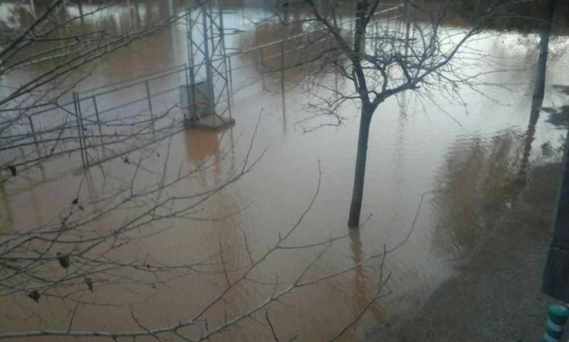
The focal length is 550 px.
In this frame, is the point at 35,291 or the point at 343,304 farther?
the point at 343,304

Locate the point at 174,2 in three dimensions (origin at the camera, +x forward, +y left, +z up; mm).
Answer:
(28516, 5725, 8802)

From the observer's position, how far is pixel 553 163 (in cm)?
1148

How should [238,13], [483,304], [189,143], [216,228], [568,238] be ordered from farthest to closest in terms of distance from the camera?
[238,13] → [189,143] → [216,228] → [483,304] → [568,238]

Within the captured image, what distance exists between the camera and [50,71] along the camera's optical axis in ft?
12.1

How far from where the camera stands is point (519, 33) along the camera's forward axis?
21422 mm

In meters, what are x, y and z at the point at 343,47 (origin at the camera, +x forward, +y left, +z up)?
(7.93, -0.86, 1.79)

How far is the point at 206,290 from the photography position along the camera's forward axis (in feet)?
24.5

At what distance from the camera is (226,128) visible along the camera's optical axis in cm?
1397

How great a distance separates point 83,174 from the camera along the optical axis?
36.6 ft

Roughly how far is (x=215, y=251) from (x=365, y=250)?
2.31m

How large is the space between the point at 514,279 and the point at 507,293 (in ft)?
1.40

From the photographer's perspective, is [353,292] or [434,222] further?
[434,222]

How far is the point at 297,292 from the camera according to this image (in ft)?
24.1

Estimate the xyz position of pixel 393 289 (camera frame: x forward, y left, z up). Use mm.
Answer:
(7422, -1482, -1618)

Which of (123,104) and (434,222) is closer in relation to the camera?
(434,222)

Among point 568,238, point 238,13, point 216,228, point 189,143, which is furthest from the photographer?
point 238,13

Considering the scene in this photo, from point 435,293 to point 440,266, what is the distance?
79 centimetres

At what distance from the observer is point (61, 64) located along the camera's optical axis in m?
3.88

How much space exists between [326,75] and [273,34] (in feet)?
28.5

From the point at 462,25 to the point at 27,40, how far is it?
76.0 ft

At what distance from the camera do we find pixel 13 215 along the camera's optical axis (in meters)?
9.67

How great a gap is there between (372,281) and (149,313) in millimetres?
3078
